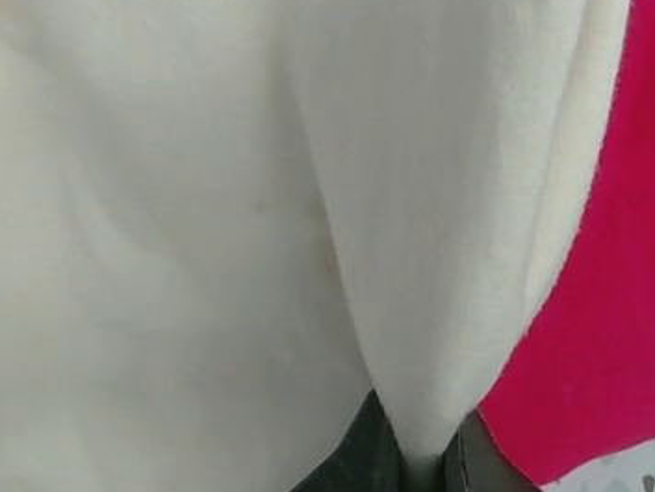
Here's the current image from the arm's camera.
Estimate the camera's range to the spot at (429,344). Answer in cm. -> 13.2 cm
From where this photo was taken, how far away is the spot at (388,292)? Answer in cm. -> 15.0 cm
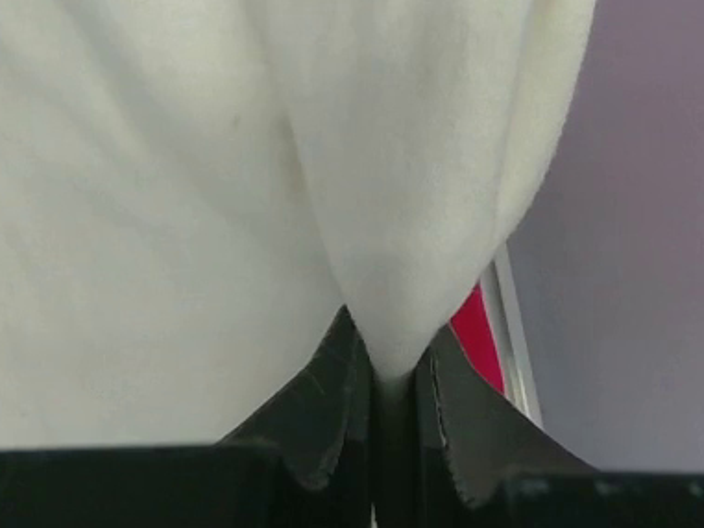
Estimate the camera's range to the spot at (584,401). Answer in cm. -> 40.7 cm
From where this photo was taken, how far away is the spot at (608,316)? Answer in cm. -> 37.8 cm
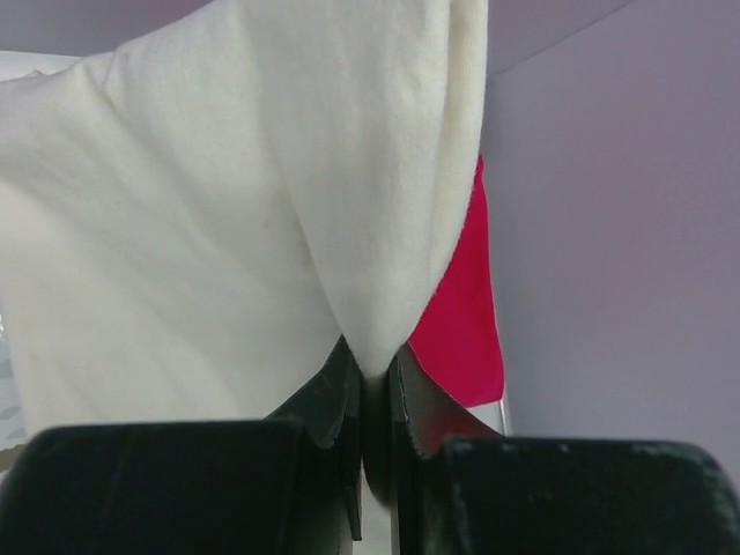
Estimate the camera's range to the spot at (584,84). Answer in cm. -> 34.9 cm
From where this photo was taken, how far away is the spot at (27,310)? Answer in cm. -> 17.2 cm
